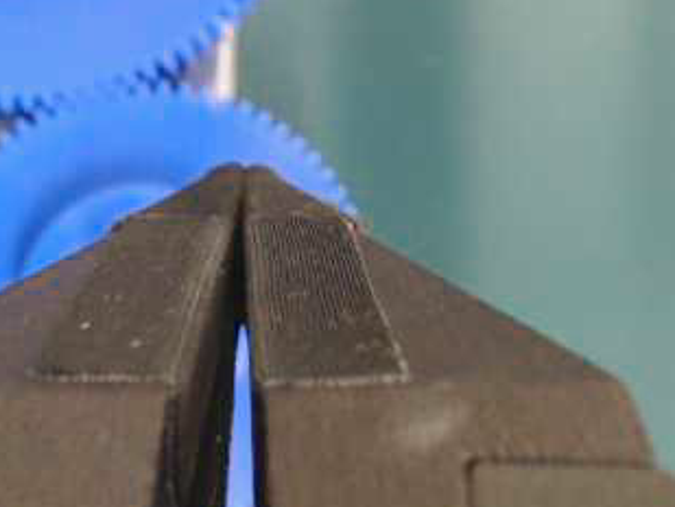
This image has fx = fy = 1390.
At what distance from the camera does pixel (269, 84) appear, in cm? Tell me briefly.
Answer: Looks like 36.2 centimetres.
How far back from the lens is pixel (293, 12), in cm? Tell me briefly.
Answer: The camera is 36.8 centimetres from pixel (293, 12).
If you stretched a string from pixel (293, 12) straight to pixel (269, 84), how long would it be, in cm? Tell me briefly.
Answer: Roughly 2.2 centimetres in a straight line.
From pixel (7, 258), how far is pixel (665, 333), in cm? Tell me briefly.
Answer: 15.8 centimetres or so.
